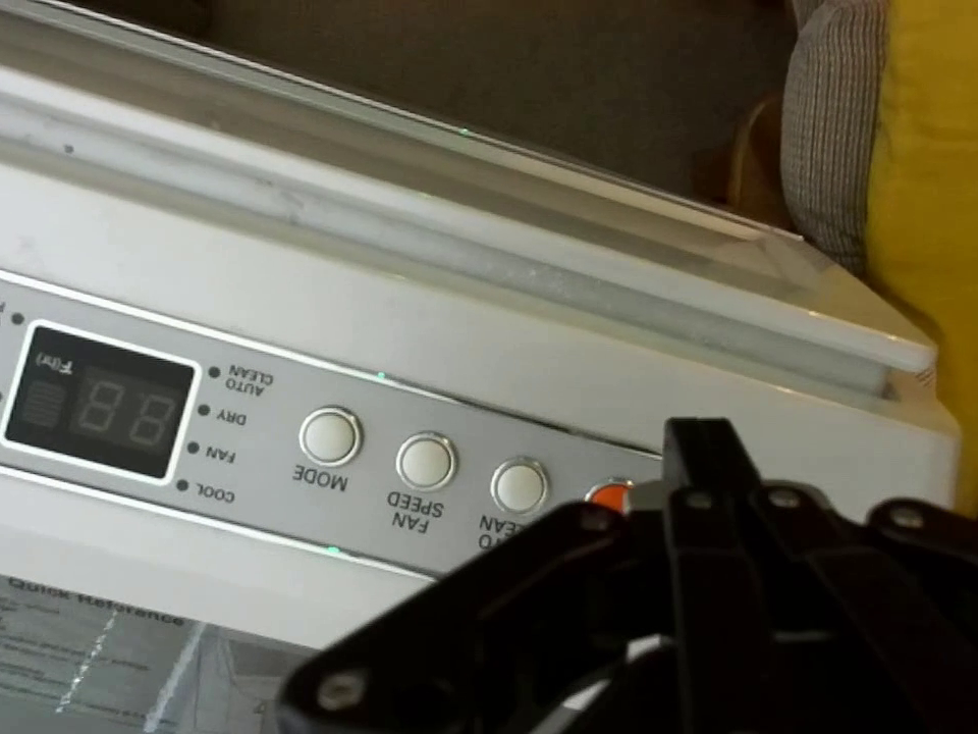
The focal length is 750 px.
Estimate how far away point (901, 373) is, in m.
0.240
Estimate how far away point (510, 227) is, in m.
0.203
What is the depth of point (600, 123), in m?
0.987
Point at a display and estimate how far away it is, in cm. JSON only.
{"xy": [100, 394], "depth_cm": 19.3}
